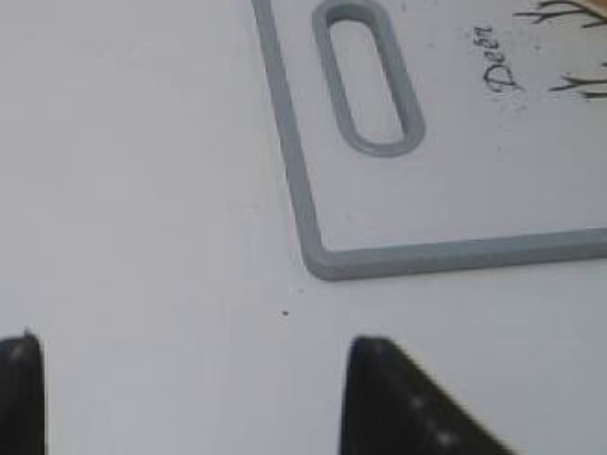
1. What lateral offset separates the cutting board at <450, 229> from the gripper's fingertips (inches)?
right by 4.6
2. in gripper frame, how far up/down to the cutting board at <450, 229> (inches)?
down by 3.7
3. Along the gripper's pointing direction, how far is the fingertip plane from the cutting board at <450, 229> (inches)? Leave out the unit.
10.4
